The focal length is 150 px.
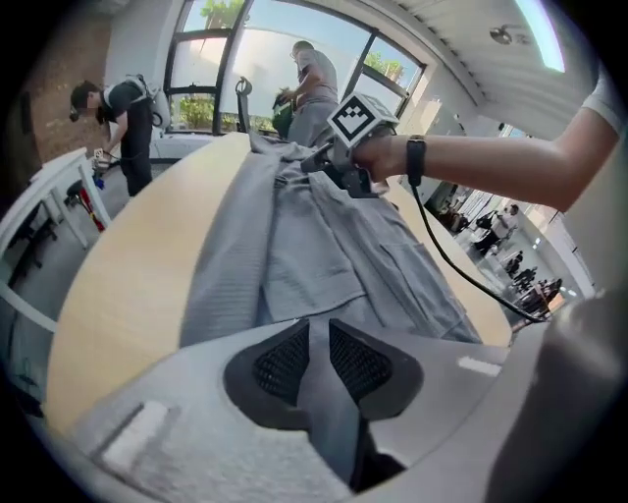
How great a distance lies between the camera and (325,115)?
0.947 metres

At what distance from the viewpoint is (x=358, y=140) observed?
190 millimetres

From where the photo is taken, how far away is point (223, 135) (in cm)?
162.4

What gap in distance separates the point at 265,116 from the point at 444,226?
12.305 ft

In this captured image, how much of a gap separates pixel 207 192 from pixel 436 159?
1.212ft

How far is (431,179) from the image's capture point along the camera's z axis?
1.786 m

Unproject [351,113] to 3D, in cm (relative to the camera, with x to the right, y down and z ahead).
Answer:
(5.3, -20.6, 17.5)

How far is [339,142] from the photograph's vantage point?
0.711 ft

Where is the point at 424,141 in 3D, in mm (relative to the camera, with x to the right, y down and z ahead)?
(160, -159, 162)

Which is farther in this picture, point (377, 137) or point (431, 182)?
point (431, 182)

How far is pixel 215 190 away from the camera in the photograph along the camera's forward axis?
0.737 ft

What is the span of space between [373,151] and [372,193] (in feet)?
0.228

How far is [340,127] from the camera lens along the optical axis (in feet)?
0.640

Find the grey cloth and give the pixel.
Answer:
(314, 236)

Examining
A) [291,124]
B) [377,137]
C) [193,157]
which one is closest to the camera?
[377,137]

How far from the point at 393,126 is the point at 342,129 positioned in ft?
0.288

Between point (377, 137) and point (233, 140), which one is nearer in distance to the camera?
point (377, 137)

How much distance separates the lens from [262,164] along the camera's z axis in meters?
0.315
